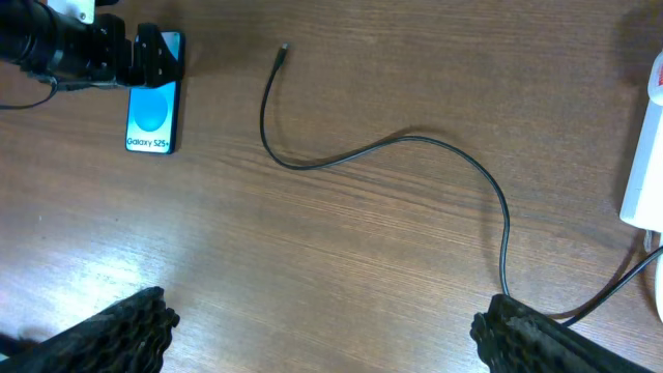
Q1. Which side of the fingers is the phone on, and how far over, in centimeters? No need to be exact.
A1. 23 to the left

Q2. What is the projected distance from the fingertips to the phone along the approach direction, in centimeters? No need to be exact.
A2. 37

